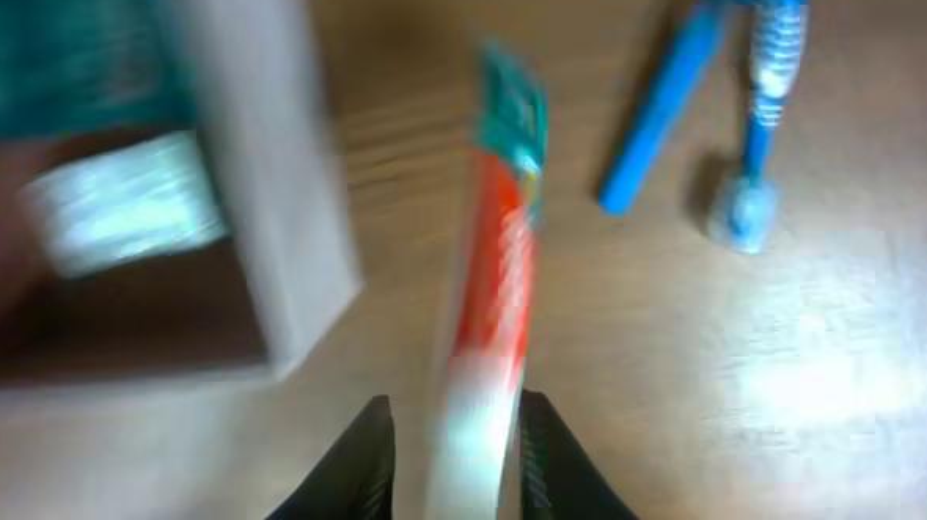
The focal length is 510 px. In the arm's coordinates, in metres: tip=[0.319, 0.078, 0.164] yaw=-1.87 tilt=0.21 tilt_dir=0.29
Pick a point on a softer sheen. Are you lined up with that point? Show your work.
Softer sheen: at (825, 379)
Going straight down, the gripper lands at: (485, 220)
Offset right in the picture ≈ 0.178 m
Offset up in the picture ≈ -0.080 m
Picture right, in the arm's axes = (cos(yaw), sin(yaw)) = (cos(-1.87), sin(-1.87)) = (-0.295, -0.956)
Picture up, in the arm's axes = (-sin(yaw), cos(yaw)) = (0.956, -0.295)
Move = offset right × picture right + offset up × picture up = 0.178 × (-0.295, -0.956) + (-0.080) × (0.956, -0.295) = (-0.129, -0.147) m
Target = tip + move = (0.319, 0.078) + (-0.129, -0.147) = (0.190, -0.069) m
Length of the move = √((-0.129)² + (-0.147)²) = 0.196 m
Lined up (within 0.02 m)? 0.196 ≥ 0.02, so no
